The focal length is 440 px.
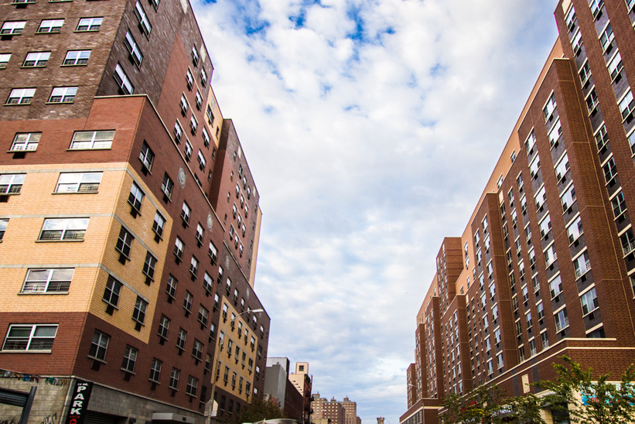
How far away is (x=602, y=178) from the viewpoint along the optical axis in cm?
3411

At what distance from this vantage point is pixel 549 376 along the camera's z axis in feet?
107

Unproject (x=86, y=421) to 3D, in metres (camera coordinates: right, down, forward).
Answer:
(-11.21, 10.29, 22.12)

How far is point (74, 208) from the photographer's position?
83.2ft

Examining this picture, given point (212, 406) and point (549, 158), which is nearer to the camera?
point (212, 406)

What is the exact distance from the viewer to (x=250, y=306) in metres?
58.5

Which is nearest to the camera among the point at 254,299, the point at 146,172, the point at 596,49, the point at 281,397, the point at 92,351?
the point at 92,351

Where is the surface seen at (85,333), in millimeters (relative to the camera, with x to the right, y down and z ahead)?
(-11046, 5904, 22110)

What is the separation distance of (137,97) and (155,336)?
50.2 feet

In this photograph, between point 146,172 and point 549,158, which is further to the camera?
point 549,158

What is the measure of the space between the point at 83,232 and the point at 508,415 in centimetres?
3296

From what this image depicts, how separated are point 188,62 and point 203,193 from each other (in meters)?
11.9

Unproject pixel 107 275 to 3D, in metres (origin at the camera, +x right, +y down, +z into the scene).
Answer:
(-10.92, 3.46, 24.37)

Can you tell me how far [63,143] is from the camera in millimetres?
27661

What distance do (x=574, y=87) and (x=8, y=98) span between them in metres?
43.4

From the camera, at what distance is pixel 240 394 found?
51694mm

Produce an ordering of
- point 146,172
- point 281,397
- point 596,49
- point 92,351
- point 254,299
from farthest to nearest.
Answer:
point 281,397 → point 254,299 → point 596,49 → point 146,172 → point 92,351

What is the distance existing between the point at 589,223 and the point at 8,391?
119 ft

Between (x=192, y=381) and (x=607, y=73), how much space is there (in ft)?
135

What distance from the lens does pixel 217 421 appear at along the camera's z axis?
43392 mm

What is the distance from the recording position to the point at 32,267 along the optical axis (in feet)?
78.3

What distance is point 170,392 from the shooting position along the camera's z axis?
32179 millimetres
